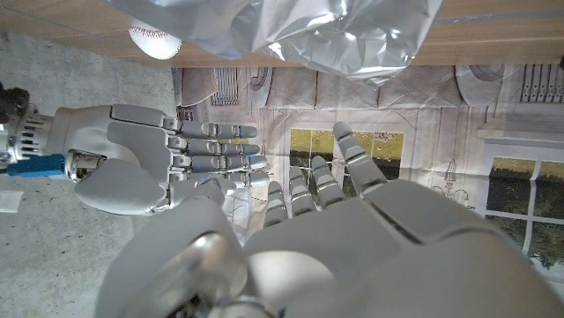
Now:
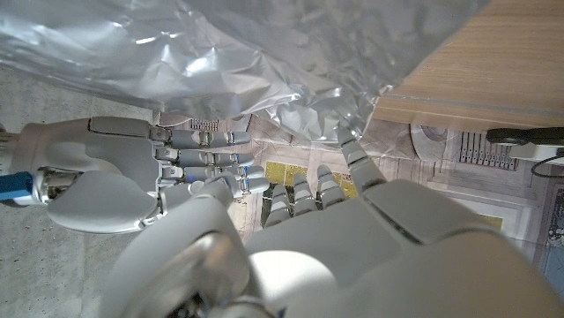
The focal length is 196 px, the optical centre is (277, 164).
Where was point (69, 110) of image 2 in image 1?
[101, 98]
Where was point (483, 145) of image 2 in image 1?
[553, 77]
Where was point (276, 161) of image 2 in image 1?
[301, 127]
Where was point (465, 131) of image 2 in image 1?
[529, 63]
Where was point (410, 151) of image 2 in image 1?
[455, 98]
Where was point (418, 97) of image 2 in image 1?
[475, 16]
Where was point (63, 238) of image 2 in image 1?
[114, 217]
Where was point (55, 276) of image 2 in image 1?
[112, 250]
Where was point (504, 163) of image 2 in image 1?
out of view
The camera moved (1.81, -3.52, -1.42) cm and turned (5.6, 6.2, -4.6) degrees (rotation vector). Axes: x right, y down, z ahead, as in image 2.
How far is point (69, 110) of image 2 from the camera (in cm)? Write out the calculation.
Match in image 1: (101, 98)
Lens distortion: small, but non-square pixels can throw off triangulation
Depth ≈ 65.5 cm
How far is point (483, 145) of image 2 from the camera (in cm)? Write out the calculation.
Match in image 1: (553, 77)
Lens distortion: small, but non-square pixels can throw off triangulation
Depth ≈ 52.2 cm
